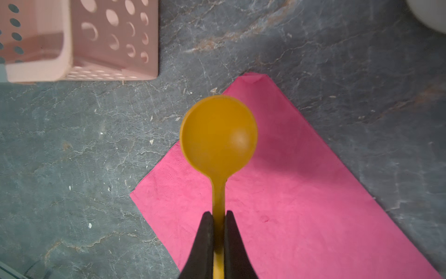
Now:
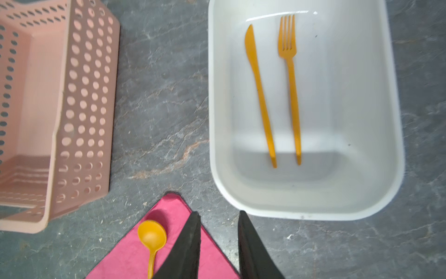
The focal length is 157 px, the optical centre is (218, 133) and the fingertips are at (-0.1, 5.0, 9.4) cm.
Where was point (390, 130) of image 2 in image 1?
out of view
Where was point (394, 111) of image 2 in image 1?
out of view
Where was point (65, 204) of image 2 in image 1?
[99, 52]
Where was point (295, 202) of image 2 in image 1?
out of view
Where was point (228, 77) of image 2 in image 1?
out of view
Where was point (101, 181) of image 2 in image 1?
[148, 49]
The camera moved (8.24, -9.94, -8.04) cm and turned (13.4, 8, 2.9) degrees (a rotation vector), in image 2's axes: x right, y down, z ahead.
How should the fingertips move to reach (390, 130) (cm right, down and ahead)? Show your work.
Same point in image 1: out of view, so can't triangulate
Depth ≈ 13.4 cm
Right of the camera = (x - centre x) · depth / focal length = (390 - 218) · 13.4 / 157 = 14.7 cm
Down from the camera = (y - centre y) · depth / focal length = (130 - 133) · 13.4 / 157 = -0.3 cm
Offset = (right, down, depth) - fingertips = (14.7, -0.3, 13.4) - (-0.1, 5.0, 9.4) = (14.8, -5.3, 4.0) cm
Would closing now pinch that exact spot? no
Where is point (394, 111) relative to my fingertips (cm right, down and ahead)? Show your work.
Same point in image 1: out of view, so can't triangulate
Depth ≈ 13.2 cm
Right of the camera ≈ 14.9 cm
Down from the camera ≈ -1.7 cm
Offset = (right, down, depth) - fingertips = (14.9, -1.7, 13.2) - (-0.1, 5.0, 9.4) = (15.0, -6.7, 3.8) cm
Would closing now pinch that exact spot? no
